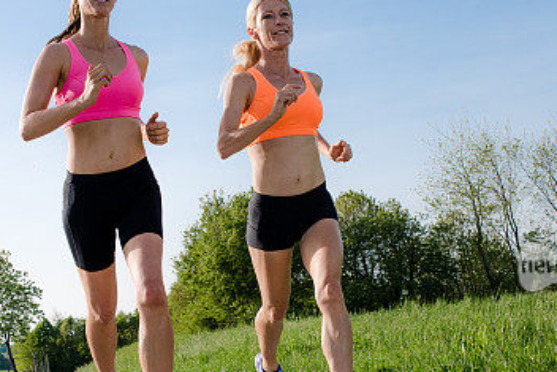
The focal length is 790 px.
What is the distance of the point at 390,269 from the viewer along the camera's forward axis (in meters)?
48.2

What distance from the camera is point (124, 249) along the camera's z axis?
475cm

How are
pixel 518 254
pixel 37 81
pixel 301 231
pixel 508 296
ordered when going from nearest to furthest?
pixel 37 81 → pixel 301 231 → pixel 508 296 → pixel 518 254

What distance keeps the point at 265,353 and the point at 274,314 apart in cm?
37

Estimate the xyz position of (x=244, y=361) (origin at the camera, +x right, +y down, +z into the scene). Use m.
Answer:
(-0.60, 3.09, 13.67)

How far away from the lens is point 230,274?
44168 mm

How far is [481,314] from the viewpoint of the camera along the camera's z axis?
10.3 m

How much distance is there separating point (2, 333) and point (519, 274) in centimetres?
3859

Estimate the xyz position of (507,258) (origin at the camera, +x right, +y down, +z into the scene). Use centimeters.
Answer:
(1106, 359, 3890)

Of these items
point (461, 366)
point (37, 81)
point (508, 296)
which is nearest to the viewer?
point (37, 81)

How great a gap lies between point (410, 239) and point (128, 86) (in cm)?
4526

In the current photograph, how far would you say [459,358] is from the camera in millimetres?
7531

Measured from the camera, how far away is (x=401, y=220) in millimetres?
50334

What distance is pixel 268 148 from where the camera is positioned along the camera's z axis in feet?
17.9

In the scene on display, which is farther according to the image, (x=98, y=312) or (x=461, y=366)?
(x=461, y=366)

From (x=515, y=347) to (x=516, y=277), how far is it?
32492 millimetres

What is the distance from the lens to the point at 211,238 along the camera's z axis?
4603 cm

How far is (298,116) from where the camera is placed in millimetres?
5430

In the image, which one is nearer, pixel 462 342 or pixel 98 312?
pixel 98 312

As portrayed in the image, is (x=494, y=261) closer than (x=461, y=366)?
No

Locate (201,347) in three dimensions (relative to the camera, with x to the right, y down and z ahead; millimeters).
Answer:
(-1876, 3947, 18983)

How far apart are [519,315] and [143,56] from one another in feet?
19.3

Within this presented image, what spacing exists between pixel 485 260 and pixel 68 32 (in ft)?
117
